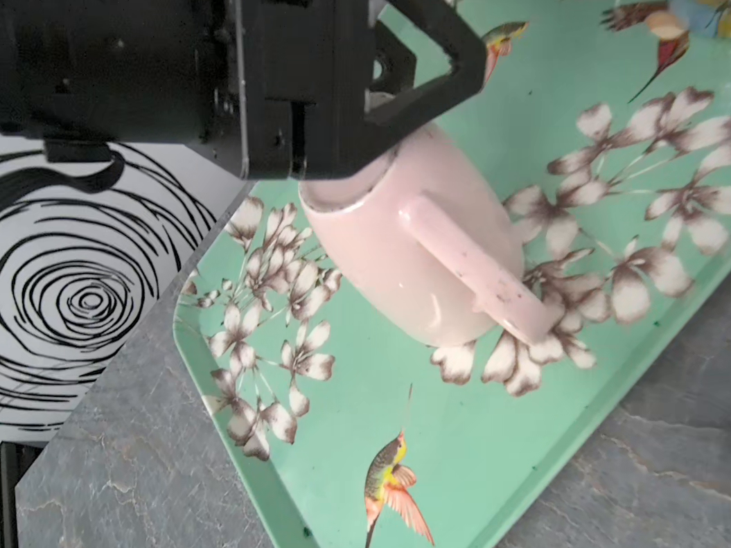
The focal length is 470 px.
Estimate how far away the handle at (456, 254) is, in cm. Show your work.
Real size ≈ 8.1 cm
Edge pixels: (404, 206), (546, 337)
Apparent size = √((546 − 404)² + (337 − 206)²) = 193 px
Depth = focal length × real size ÷ apparent size = 470 × 8.1 ÷ 193 = 19.7 cm
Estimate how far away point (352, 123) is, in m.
0.136
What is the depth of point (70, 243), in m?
0.438
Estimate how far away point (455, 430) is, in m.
0.232
